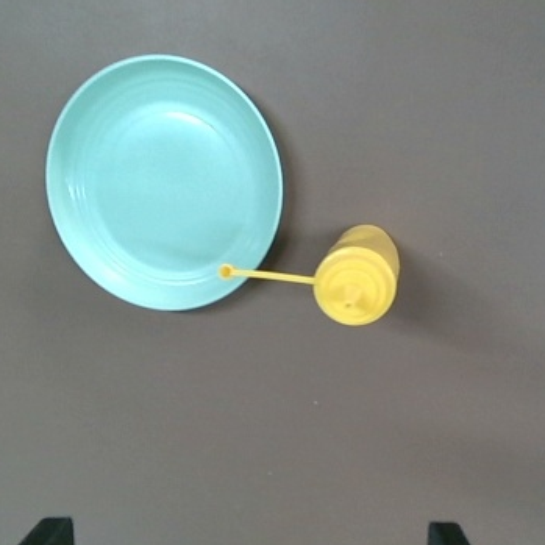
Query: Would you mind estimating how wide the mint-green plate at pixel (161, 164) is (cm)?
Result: 19.6 cm or so.
